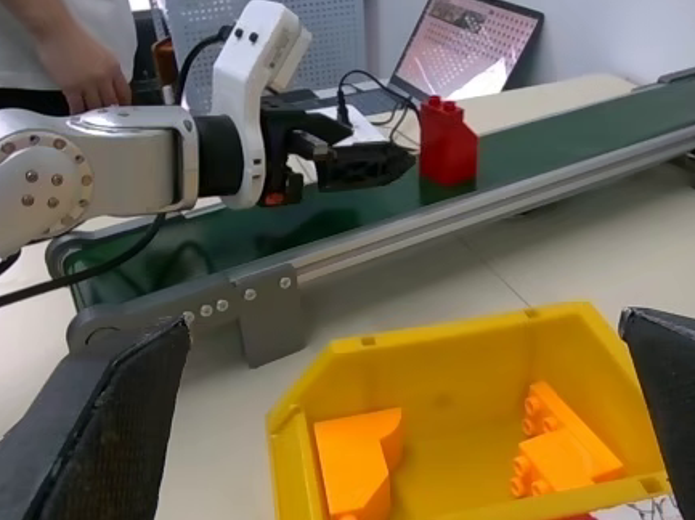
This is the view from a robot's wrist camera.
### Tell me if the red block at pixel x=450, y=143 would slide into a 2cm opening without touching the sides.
nope

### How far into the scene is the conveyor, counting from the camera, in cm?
approximately 39.6cm

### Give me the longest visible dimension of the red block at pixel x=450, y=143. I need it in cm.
approximately 6.0cm

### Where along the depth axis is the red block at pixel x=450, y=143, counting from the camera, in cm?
approximately 45.6cm

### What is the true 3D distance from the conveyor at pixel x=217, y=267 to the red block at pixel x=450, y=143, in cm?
approximately 19.1cm

